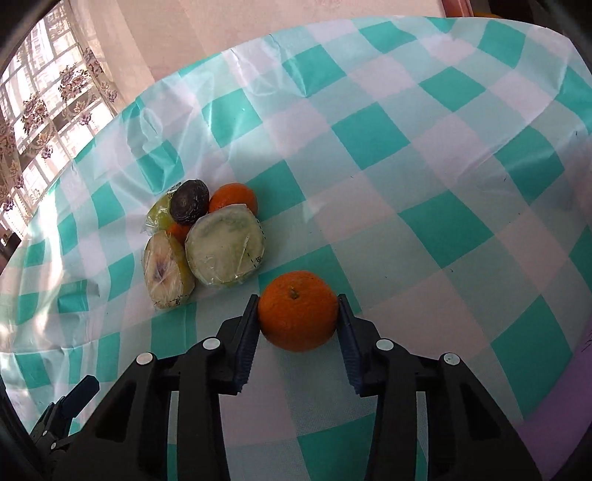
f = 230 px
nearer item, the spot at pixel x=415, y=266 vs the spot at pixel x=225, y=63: the spot at pixel x=415, y=266
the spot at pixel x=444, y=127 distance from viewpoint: 6 inches
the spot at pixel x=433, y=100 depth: 6 inches
